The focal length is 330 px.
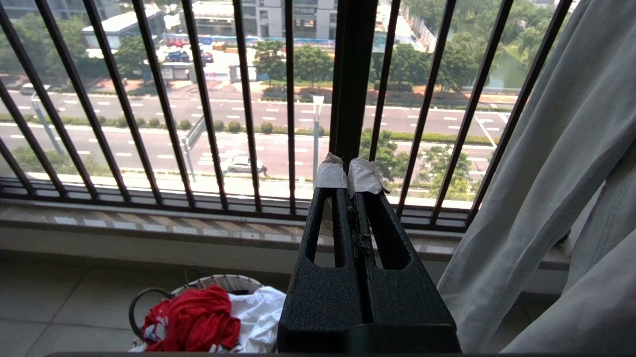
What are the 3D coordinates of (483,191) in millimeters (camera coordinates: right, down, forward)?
(549, 43, 1085)

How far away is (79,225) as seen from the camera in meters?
1.195

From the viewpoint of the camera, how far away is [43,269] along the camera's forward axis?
133.2cm

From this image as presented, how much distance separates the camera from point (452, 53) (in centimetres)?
81.5

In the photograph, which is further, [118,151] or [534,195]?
[118,151]

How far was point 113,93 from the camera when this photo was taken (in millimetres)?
984

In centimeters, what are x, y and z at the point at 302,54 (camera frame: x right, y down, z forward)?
(-3.9, -32.7, 86.8)

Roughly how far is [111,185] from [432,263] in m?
1.225

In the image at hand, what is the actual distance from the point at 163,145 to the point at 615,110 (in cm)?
112.1

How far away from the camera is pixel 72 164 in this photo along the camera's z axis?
120.0 cm

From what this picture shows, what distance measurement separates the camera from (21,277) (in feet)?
4.273

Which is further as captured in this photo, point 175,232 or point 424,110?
point 175,232

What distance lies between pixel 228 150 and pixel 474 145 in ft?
2.534

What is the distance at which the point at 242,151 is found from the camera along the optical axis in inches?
42.95

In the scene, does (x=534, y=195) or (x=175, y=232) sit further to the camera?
(x=175, y=232)

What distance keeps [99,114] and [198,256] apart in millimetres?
598

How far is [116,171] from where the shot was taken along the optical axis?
1.146 metres

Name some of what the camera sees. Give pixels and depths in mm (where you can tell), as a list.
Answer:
- white garment (259, 312): 860 mm
- white wire laundry basket (216, 284)
- red garment (196, 320): 803 mm
